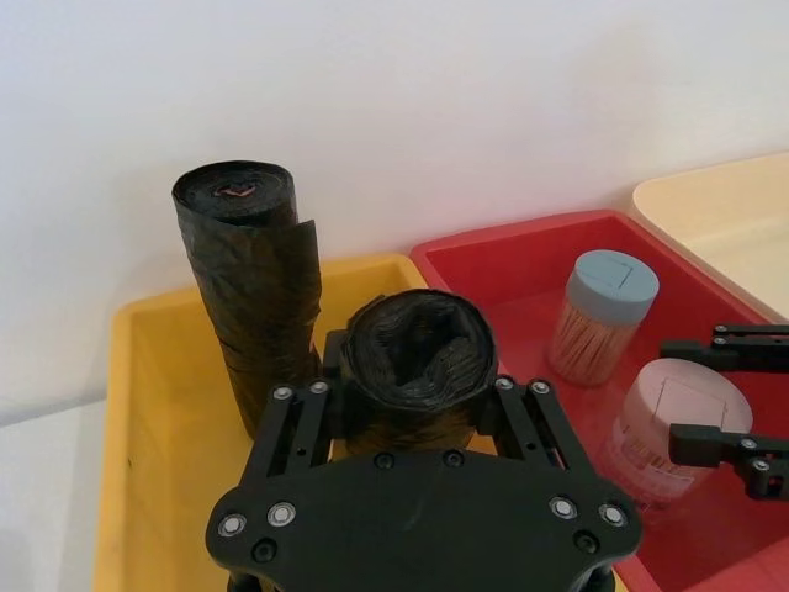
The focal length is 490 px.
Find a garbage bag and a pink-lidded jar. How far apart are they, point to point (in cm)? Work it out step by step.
Garbage bag: at (253, 258), depth: about 19.1 cm
Pink-lidded jar: at (672, 391), depth: about 23.1 cm
Difference in the image plane: about 19.8 cm
Depth difference = 23.1 - 19.1 = 4.0 cm
Distance = sqrt(difference in the image plane^2 + depth difference^2) = sqrt(19.8^2 + 4.0^2) = 20.2 cm
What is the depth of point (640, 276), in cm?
29.8
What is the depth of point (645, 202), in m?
0.406
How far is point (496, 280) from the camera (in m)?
0.378
